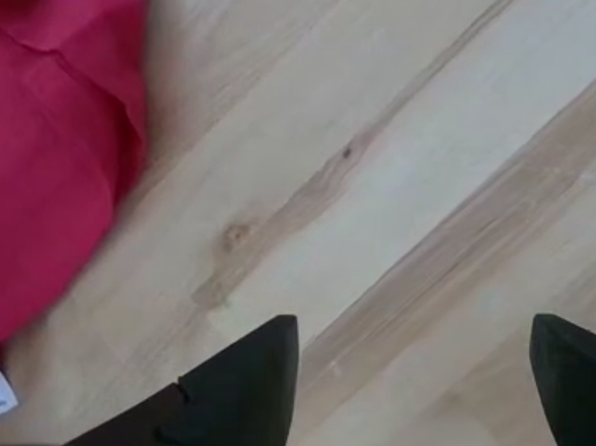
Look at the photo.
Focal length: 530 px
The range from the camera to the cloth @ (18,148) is 24.8 cm.
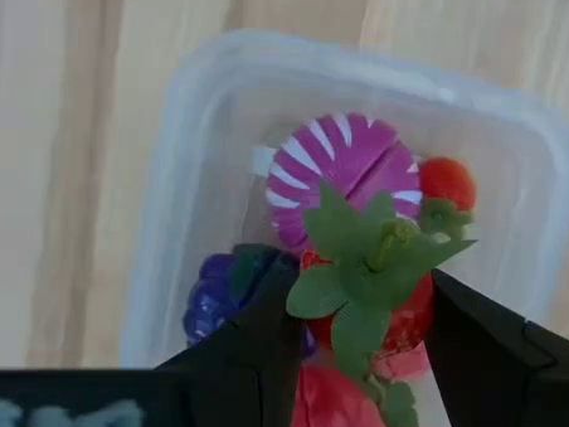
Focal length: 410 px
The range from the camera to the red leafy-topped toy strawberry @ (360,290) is 8.0 cm.
